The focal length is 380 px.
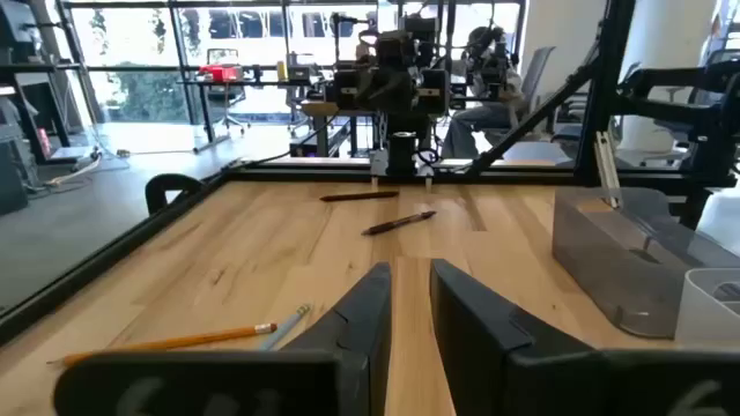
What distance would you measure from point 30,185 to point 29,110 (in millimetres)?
732

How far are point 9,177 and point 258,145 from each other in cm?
187.4

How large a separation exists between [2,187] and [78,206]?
483 millimetres

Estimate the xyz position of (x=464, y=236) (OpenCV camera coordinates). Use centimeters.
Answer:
(12.9, 3.4, 53.7)

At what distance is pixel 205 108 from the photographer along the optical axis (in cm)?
378.3

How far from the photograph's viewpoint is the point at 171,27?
359.0 centimetres

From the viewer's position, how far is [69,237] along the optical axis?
8.059ft

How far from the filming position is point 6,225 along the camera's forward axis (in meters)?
2.618

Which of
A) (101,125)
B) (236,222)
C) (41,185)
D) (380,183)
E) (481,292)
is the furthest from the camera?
(101,125)

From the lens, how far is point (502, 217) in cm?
59.5

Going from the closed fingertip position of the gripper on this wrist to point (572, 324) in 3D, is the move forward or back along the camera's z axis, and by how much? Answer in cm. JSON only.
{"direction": "forward", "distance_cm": 25.2}

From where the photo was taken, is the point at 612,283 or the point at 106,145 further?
the point at 106,145

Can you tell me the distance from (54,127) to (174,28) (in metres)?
1.547

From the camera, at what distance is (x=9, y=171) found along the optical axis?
282.7cm

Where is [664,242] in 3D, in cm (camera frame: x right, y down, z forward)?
(35.7, 3.6, 45.5)

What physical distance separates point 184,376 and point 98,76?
4.898 meters

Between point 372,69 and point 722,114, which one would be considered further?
point 722,114

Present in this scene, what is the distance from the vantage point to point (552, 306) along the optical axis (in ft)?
1.269

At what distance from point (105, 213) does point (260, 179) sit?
2.720m

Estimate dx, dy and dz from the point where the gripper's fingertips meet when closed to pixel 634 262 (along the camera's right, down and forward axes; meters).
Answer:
(0.223, 0.026, 0.223)

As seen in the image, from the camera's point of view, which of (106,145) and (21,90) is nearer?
(21,90)

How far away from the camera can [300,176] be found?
76.9cm

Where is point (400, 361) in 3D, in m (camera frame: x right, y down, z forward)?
(0.023, 0.128, 0.322)

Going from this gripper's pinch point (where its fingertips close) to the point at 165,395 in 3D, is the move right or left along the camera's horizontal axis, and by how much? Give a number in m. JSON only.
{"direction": "left", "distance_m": 0.031}

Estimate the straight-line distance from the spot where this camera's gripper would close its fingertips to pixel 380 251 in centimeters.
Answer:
39.2

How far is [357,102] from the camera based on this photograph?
1.710ft

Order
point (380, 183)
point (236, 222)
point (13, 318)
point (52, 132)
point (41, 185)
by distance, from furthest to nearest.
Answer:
point (52, 132)
point (41, 185)
point (380, 183)
point (236, 222)
point (13, 318)
